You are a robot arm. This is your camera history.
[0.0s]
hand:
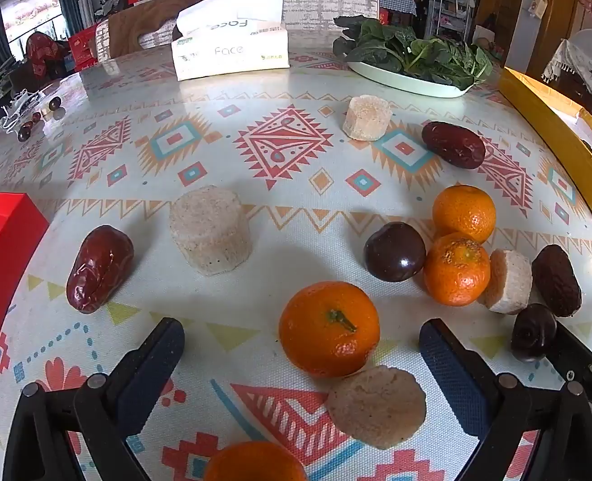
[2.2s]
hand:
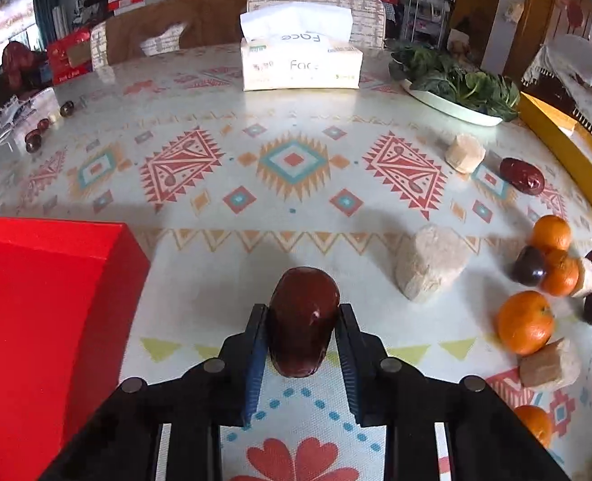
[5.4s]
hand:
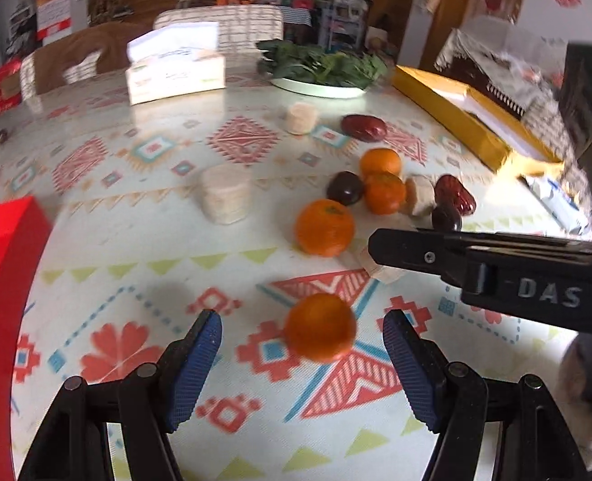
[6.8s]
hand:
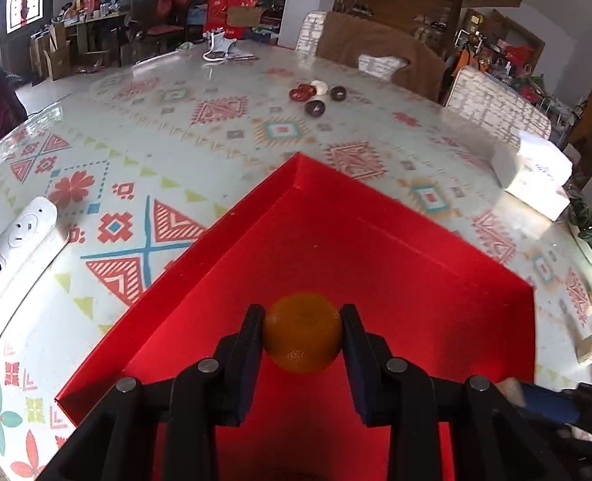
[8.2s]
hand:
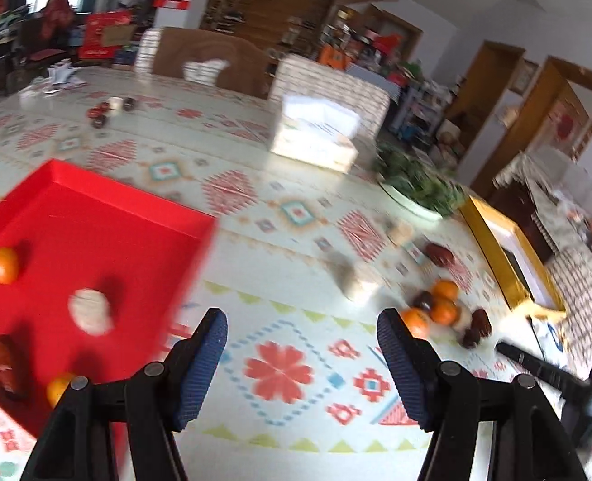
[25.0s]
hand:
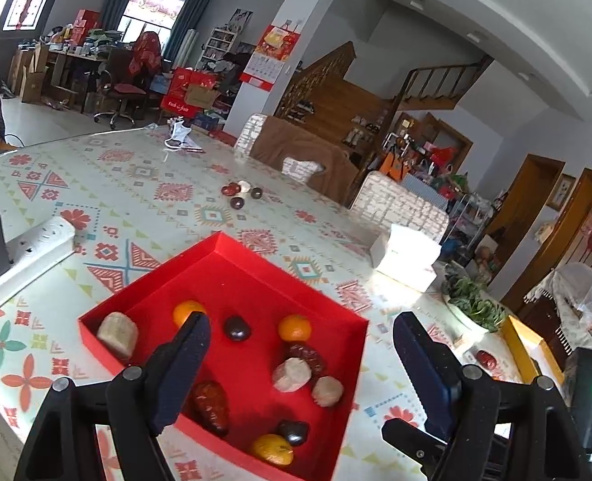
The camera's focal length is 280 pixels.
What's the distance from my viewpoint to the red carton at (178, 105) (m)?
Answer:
2.360
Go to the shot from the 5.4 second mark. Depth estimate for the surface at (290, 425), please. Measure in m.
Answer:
0.110
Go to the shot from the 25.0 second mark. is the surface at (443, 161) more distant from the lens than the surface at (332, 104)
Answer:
No
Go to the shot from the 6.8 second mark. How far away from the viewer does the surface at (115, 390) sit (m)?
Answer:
0.066
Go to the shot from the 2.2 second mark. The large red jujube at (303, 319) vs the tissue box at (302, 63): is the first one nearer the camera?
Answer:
Yes
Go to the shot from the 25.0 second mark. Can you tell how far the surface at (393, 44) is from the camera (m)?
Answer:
4.223
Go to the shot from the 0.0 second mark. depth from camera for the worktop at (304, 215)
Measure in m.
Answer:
0.153
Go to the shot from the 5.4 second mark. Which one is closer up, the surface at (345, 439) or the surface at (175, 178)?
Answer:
surface at (345, 439)
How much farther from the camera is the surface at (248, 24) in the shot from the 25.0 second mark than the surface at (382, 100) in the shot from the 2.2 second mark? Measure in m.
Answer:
4.671
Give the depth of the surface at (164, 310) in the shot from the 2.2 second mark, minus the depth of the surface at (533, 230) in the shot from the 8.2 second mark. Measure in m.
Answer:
-1.102
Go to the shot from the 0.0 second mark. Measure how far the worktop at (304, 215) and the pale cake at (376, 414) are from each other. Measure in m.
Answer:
0.107
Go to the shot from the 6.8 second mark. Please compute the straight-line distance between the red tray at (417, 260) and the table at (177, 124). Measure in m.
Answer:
0.289
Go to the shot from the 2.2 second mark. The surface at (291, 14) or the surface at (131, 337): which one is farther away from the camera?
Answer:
surface at (291, 14)
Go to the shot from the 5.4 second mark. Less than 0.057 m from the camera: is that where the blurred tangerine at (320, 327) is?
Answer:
No
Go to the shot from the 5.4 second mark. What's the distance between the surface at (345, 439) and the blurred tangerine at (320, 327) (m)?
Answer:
0.059
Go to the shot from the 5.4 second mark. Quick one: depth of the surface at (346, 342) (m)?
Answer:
0.120
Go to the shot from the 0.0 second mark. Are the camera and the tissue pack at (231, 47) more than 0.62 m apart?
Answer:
No
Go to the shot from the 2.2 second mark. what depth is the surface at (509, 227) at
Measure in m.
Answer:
0.175
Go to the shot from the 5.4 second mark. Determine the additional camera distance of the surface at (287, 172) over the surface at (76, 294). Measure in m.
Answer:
0.097
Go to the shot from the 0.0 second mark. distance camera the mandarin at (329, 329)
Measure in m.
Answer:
0.084
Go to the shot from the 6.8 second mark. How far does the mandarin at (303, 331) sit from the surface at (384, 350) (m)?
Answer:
0.032
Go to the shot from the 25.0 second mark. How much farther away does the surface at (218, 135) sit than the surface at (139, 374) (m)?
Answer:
2.374
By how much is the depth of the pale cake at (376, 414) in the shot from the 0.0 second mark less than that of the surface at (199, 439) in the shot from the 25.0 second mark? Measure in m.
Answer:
0.086
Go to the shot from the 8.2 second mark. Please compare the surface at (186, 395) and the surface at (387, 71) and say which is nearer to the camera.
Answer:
surface at (186, 395)
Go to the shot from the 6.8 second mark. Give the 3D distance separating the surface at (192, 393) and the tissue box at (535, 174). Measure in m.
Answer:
0.471
